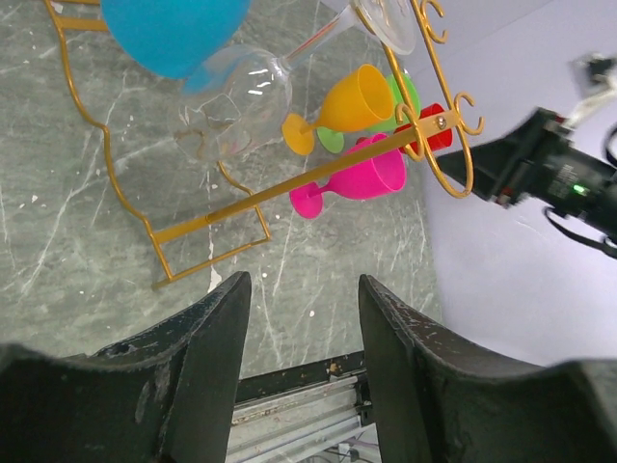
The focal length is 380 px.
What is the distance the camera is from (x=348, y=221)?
69.9 cm

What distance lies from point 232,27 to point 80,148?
245 mm

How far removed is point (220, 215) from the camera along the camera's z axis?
42.6 centimetres

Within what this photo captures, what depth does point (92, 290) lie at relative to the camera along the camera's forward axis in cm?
38.2

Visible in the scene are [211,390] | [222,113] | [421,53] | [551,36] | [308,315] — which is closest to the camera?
[211,390]

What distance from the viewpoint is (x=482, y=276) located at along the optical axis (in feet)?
2.80

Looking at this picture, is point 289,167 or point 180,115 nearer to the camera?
point 180,115

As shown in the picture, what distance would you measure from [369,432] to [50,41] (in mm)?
722

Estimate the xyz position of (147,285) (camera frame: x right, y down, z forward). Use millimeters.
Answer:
(-180, 59, 423)

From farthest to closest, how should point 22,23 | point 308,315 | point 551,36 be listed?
point 551,36
point 308,315
point 22,23

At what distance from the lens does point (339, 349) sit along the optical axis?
61.7 centimetres

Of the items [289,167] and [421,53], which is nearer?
[289,167]

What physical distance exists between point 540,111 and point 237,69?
285 mm

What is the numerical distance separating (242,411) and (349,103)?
43.2 cm

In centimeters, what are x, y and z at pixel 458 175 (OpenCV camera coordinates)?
(16.6, -6.5, 41.4)

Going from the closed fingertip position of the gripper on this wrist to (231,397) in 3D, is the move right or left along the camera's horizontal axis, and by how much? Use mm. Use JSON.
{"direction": "left", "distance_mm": 24}

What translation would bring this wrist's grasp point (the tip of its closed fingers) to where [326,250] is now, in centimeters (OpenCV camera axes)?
(3.0, 0.9, 49.1)

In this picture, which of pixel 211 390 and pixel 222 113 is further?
pixel 222 113

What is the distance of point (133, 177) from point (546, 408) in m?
0.47

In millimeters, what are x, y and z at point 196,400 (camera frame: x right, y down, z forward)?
(-24, 36, 82)

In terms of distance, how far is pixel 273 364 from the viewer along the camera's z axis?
0.52 m

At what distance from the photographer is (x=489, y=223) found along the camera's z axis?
0.85 m

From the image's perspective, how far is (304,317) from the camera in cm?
57.5

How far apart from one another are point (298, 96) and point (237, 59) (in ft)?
1.45

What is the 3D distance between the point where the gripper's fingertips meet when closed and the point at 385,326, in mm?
58

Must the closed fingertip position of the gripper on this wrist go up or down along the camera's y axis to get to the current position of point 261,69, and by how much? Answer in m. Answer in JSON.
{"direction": "up", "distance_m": 0.126}

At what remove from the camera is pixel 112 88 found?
0.44m
